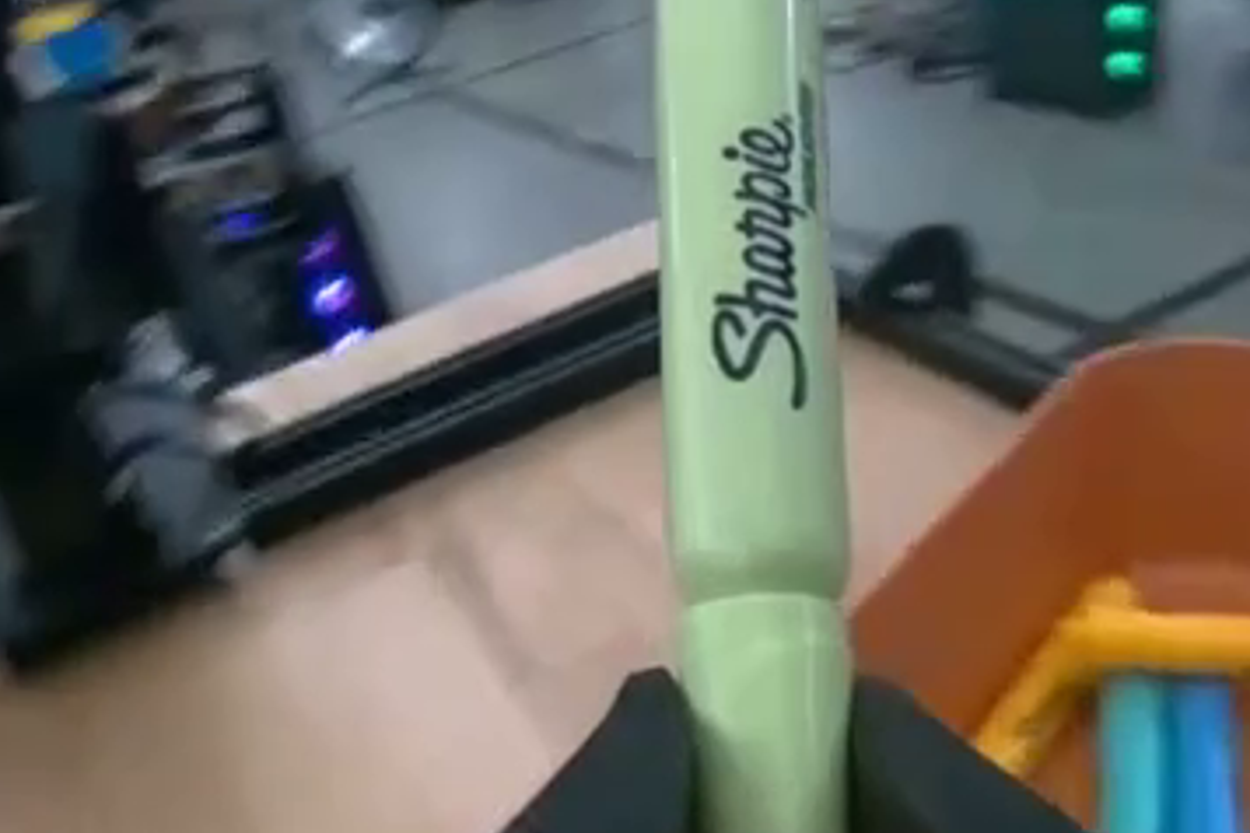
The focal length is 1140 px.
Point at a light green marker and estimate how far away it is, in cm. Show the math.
Position in the image: (751, 369)
Endpoints: (667, 439), (841, 429)
Size in the image = √((841 − 667)² + (439 − 429)²) = 174 px
Real size ≈ 1.6 cm
Depth = focal length × real size / size in the image = 1140 × 1.6 / 174 = 10.5 cm
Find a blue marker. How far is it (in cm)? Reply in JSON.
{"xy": [1202, 701], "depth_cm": 31.2}
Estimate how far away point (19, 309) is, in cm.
33.4
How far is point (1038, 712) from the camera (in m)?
0.321
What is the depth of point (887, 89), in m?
3.669
